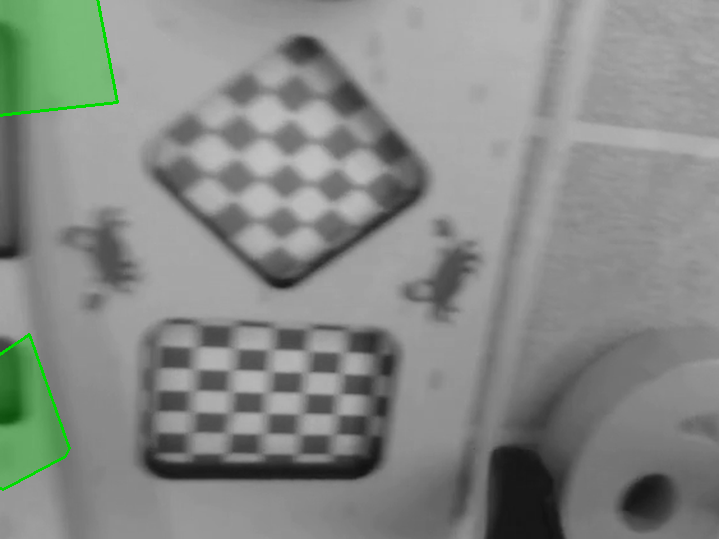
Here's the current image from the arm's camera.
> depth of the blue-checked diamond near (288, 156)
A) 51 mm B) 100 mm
B
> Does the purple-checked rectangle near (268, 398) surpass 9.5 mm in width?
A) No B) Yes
B
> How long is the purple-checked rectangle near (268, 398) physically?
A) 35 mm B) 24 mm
A
